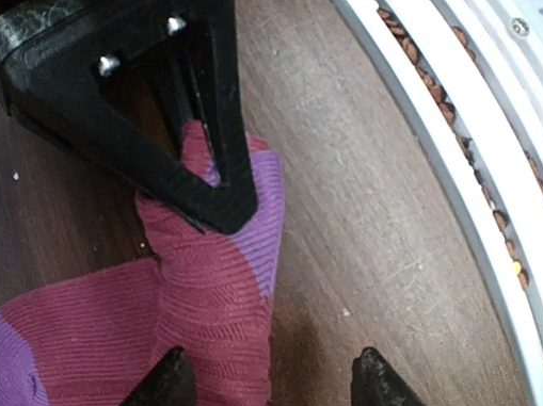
What lateral offset separates the sock located at (218, 276) from the gripper's fingertips?
Left: 1.6 centimetres

Relative to the claw's center line in the wrist camera, how far up or down is the sock located at (218, 276)?
Up: 1.7 centimetres

